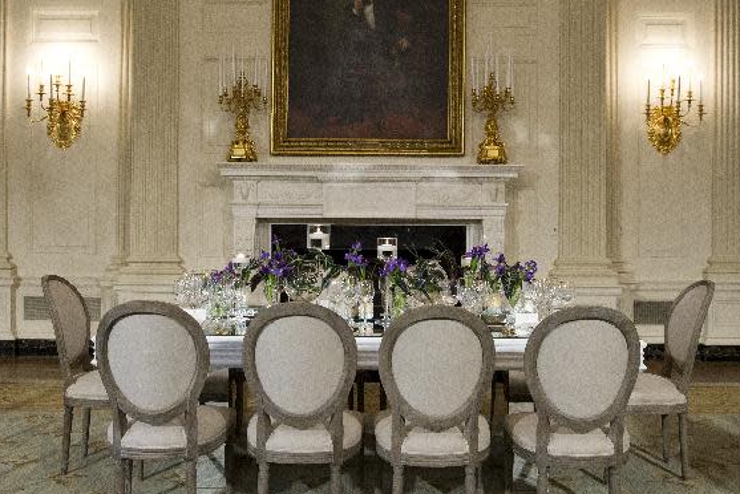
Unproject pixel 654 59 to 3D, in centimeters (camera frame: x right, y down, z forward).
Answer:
(235, -155, 690)

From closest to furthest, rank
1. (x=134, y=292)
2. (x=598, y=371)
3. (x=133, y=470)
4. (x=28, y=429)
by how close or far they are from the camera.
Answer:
1. (x=598, y=371)
2. (x=133, y=470)
3. (x=28, y=429)
4. (x=134, y=292)

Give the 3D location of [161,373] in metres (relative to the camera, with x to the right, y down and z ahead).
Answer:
(-0.76, 0.46, 3.10)

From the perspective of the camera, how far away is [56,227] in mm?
6958

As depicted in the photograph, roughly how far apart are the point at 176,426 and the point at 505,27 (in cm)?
475

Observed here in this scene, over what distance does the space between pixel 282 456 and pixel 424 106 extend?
4.20 m

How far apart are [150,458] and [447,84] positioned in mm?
4440

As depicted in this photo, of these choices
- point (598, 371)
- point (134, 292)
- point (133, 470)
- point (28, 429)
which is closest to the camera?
point (598, 371)

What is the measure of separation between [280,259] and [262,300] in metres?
2.86

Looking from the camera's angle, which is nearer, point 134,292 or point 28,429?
point 28,429

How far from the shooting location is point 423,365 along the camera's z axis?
3038 mm

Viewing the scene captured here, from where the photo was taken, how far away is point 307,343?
3.05 metres

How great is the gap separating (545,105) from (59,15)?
4063mm

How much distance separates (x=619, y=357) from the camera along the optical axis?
10.1 ft

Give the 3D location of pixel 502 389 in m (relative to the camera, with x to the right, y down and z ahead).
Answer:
(0.60, 0.64, 3.83)

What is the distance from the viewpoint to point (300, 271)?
385cm

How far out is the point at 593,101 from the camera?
678 centimetres

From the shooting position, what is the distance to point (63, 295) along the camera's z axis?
399cm

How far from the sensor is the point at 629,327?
3019 mm

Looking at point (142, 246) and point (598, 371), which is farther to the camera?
point (142, 246)

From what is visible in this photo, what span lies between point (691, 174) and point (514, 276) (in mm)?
3774

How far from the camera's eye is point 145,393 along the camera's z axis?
3.13m

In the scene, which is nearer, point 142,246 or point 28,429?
point 28,429
